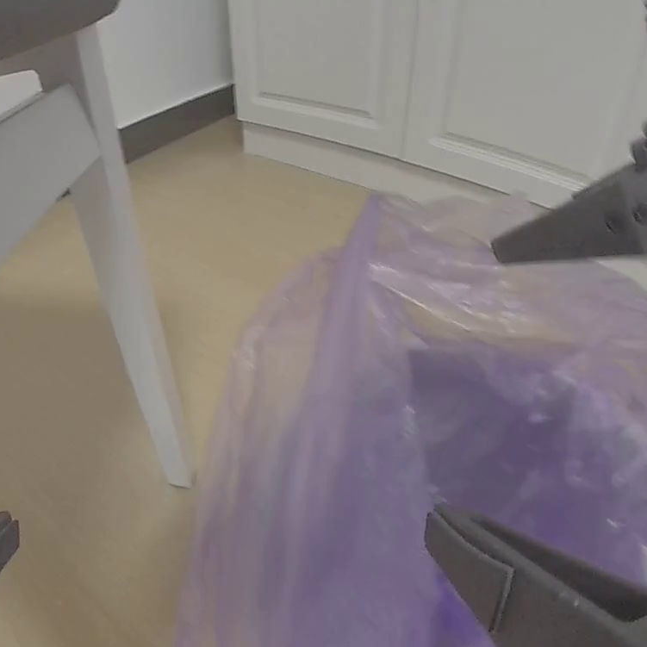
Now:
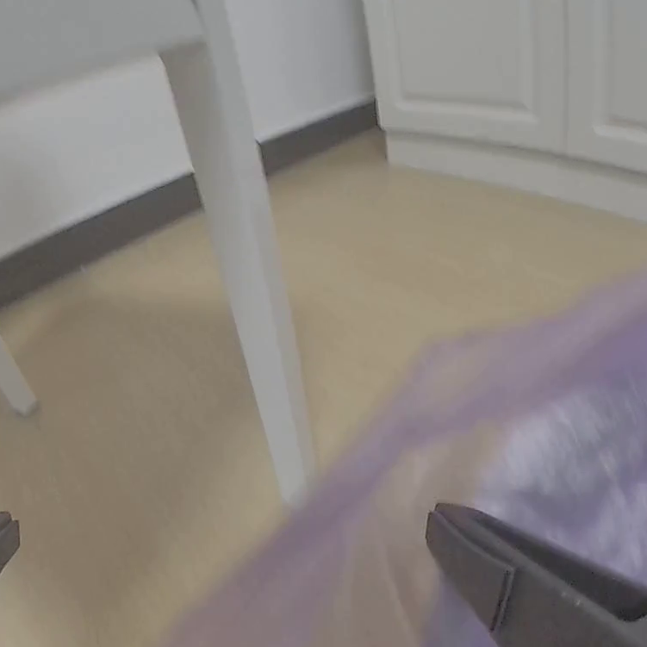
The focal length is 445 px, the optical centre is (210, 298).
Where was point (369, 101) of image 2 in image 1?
[228, 88]
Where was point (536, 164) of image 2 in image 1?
[378, 164]
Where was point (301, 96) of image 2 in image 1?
[164, 85]
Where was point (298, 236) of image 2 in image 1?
[158, 231]
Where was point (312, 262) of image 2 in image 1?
[171, 259]
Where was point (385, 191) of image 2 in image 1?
[240, 183]
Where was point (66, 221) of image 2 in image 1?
out of view
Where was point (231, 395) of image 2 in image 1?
[103, 393]
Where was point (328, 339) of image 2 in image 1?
[186, 336]
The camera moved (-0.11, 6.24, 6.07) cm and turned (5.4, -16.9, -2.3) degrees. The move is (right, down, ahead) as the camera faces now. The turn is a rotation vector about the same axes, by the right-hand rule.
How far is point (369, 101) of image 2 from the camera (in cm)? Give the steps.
Match in image 1: (228, 88)
Lens distortion: too large to triangulate
Depth ≈ 114.0 cm
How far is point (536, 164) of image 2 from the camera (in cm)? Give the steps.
Match in image 1: (378, 164)
Lens distortion: too large to triangulate
Depth ≈ 65.9 cm
